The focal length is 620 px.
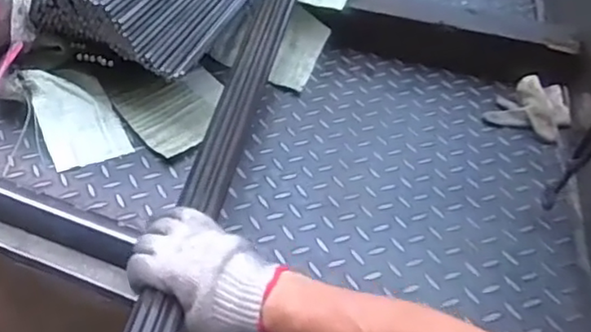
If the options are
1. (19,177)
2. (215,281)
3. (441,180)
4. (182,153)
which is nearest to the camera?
(215,281)

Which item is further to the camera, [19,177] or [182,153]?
[182,153]

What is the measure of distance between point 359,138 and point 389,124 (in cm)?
7.9

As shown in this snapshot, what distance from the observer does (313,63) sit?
46.00 inches

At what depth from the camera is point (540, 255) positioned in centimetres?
94.0

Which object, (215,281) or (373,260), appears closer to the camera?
(215,281)

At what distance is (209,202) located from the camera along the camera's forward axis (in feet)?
2.265

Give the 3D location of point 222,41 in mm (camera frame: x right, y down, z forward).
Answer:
(-139, -237, 1164)

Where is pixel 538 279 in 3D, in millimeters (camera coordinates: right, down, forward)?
(290, 136, 912)

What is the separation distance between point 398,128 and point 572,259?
29.8 centimetres

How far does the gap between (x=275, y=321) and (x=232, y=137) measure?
28.5cm

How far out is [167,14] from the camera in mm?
975

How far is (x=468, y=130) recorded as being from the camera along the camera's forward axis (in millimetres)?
1125

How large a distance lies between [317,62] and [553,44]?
1.302 ft

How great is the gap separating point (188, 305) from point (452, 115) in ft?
2.326

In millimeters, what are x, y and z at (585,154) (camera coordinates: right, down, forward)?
(347, -22, 901)

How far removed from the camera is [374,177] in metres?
0.984

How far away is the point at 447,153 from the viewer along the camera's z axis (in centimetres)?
107.0

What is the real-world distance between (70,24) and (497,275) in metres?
0.688

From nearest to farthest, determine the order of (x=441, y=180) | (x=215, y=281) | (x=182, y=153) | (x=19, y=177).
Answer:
(x=215, y=281), (x=19, y=177), (x=182, y=153), (x=441, y=180)

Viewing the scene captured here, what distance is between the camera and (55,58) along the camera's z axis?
0.979 meters

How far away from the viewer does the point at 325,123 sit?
3.474 feet

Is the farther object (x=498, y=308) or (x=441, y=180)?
(x=441, y=180)
